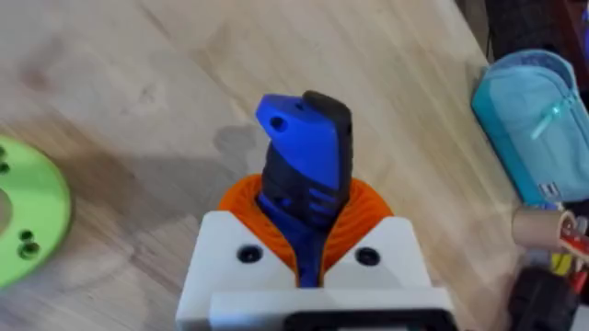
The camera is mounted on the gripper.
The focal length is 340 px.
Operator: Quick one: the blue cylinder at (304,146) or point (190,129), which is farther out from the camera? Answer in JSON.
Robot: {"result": "point (190,129)"}
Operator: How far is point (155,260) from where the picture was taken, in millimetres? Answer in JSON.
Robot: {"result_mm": 252}
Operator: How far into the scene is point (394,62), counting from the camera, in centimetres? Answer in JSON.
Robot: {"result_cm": 39.7}
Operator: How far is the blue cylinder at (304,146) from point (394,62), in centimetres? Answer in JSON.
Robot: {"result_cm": 29.0}
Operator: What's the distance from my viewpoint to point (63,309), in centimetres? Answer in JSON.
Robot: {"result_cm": 22.0}
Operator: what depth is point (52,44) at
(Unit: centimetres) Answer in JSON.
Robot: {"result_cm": 21.6}
